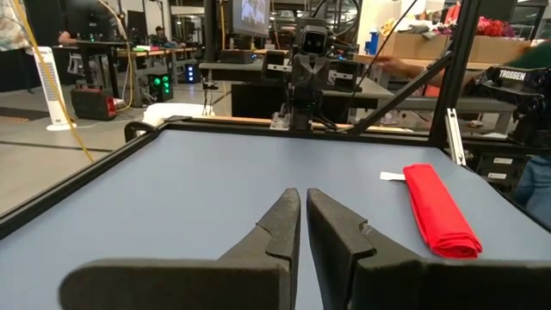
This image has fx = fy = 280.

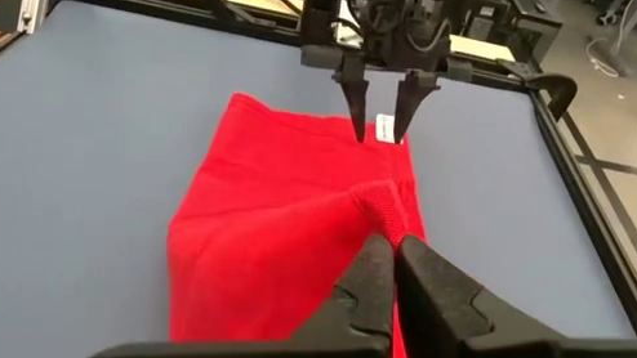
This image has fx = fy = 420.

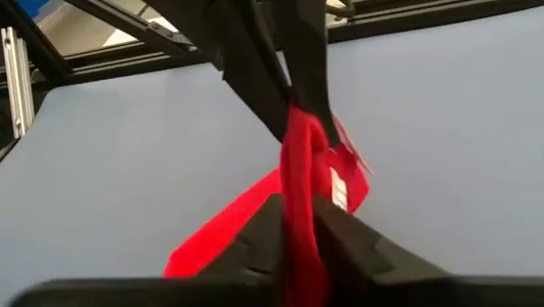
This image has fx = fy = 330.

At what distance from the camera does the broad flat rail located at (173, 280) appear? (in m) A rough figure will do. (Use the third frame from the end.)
0.04 m
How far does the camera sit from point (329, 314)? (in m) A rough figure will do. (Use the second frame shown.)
0.07 m
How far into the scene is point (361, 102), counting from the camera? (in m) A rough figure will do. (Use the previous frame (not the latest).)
0.44 m
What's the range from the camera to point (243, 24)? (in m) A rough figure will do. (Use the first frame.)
1.19 m
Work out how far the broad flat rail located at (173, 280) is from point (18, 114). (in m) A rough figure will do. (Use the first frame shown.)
5.04 m
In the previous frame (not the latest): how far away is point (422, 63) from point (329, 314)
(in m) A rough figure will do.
0.40 m
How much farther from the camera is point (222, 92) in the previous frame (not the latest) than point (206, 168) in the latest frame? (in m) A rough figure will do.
0.24 m
